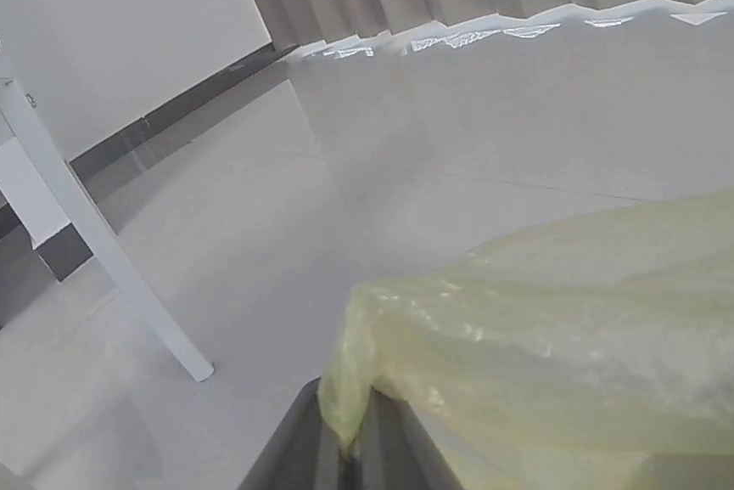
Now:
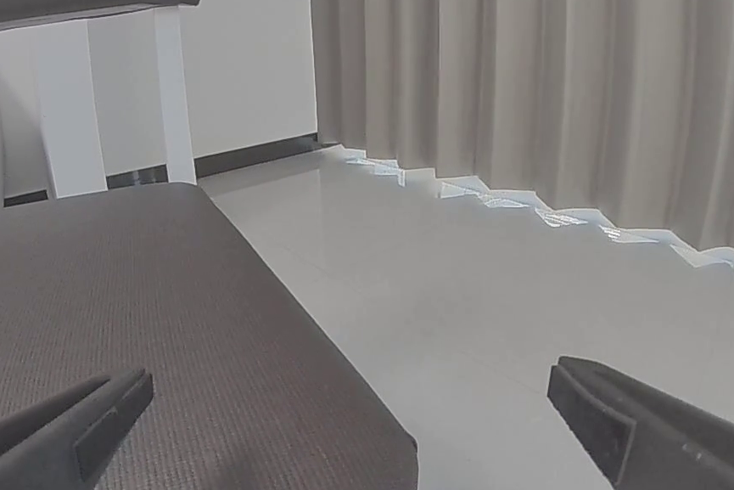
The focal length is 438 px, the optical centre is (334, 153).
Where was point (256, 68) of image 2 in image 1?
[183, 3]
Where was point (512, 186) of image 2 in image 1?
[471, 15]
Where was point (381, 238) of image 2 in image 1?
[349, 110]
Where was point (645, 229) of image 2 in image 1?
[630, 3]
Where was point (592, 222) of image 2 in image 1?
[570, 18]
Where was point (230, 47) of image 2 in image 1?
out of view
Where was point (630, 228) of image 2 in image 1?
[612, 7]
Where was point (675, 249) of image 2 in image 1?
[669, 13]
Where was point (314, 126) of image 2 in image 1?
[266, 38]
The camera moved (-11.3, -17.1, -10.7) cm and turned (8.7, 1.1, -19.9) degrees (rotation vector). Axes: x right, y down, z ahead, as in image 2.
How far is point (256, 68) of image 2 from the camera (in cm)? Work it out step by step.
Match in image 1: (183, 3)
Lens distortion: too large to triangulate
Depth by eye ≈ 189.7 cm
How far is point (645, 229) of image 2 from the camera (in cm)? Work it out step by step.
Match in image 1: (630, 3)
Lens distortion: too large to triangulate
Depth by eye ≈ 110.6 cm
